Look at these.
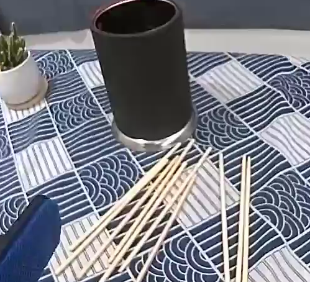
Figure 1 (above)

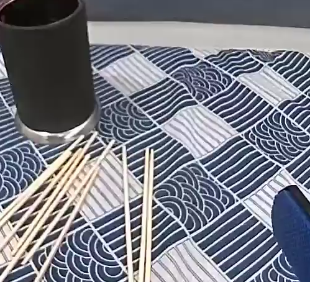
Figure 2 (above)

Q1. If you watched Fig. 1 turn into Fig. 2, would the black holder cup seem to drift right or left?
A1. left

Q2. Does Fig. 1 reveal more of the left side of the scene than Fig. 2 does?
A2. yes

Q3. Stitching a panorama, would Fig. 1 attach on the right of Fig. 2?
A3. no

